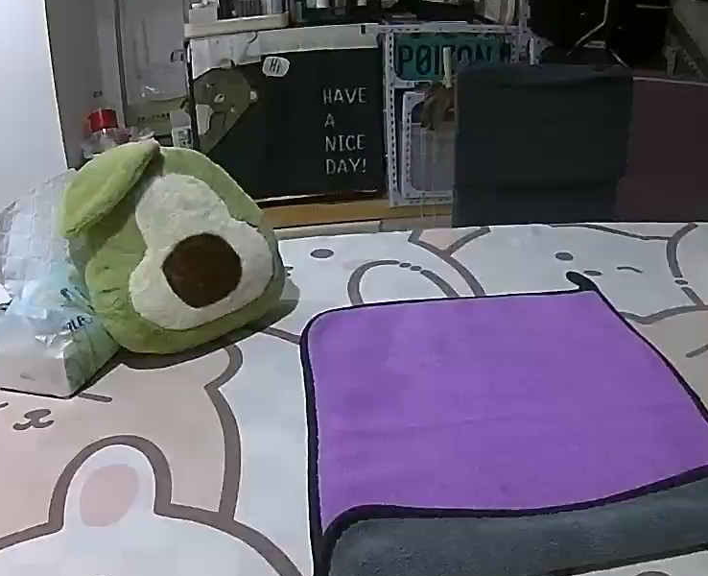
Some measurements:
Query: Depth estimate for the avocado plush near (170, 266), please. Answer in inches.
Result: Somewhere near 22.9 inches.
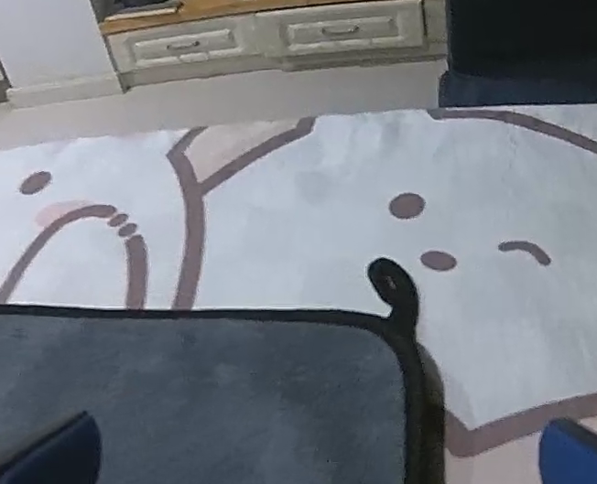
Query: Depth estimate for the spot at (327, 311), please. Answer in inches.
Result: Somewhere near 12.3 inches.
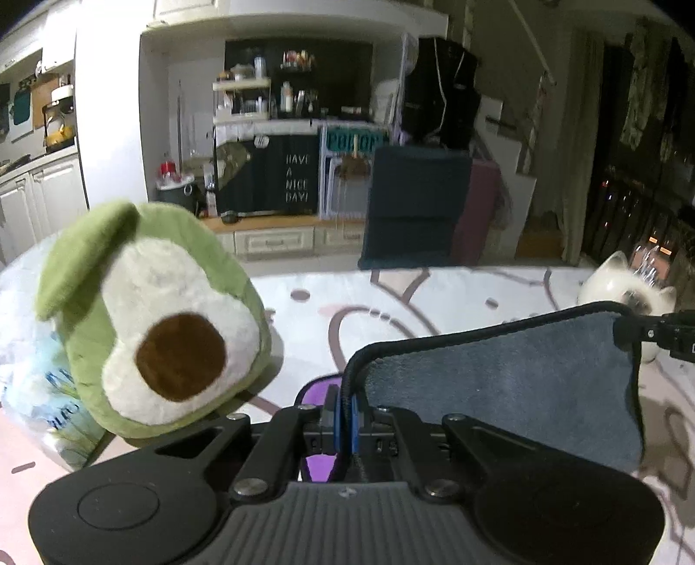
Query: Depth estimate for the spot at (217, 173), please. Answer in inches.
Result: Somewhere near 65.3 inches.
